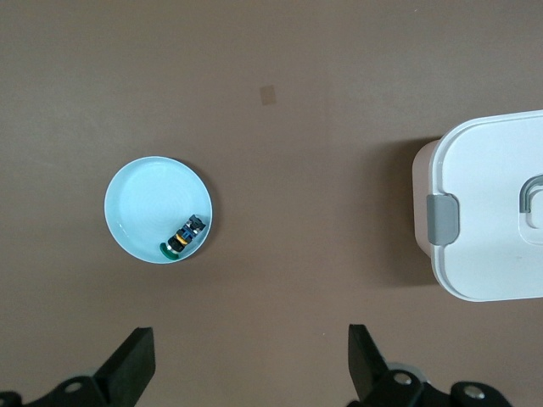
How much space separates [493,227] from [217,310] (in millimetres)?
457

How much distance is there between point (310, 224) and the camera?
57.4 cm

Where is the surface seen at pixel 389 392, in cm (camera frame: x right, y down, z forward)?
(3.4, 5.5, 9.7)

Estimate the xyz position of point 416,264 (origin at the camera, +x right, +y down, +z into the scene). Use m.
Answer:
(0.251, 0.102, 0.580)

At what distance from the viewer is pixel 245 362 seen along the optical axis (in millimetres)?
619

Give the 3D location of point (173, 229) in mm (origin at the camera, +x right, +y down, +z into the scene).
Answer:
(-177, 39, 579)

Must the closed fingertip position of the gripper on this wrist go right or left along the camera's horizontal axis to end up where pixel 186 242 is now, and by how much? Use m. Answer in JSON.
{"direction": "left", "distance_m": 0.136}

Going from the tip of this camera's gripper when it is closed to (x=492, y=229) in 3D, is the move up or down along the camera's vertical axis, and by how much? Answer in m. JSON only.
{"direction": "up", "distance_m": 0.035}

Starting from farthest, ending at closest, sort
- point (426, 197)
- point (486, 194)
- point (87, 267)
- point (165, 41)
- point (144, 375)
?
point (87, 267) > point (165, 41) > point (426, 197) > point (486, 194) > point (144, 375)

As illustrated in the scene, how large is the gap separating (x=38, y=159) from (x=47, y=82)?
0.433 ft

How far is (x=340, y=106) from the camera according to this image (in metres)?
0.541

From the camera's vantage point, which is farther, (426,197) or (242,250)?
(242,250)

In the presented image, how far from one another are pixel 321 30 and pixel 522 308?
1.963 ft

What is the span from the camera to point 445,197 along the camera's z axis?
0.406 m

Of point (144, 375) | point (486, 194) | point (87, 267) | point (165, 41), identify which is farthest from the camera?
point (87, 267)

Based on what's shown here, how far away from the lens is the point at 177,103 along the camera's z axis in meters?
0.548

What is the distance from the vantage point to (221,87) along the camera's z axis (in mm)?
542

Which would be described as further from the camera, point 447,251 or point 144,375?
point 447,251

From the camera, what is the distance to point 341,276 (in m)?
0.587

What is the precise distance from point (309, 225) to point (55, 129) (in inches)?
18.40

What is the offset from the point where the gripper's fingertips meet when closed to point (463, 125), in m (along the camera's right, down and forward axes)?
(0.242, -0.163, 0.235)

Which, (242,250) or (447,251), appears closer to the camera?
(447,251)

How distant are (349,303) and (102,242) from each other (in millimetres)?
461

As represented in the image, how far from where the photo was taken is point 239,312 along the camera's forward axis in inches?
23.74

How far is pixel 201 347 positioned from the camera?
616 mm

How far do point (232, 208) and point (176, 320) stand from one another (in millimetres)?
239

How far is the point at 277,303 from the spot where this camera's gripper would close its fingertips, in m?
0.449
